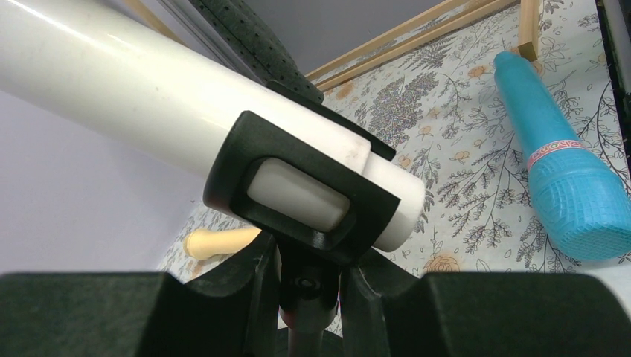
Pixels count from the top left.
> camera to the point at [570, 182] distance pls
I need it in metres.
0.184 metres
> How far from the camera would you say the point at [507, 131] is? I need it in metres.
0.290 metres
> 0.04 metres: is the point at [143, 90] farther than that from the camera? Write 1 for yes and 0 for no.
1
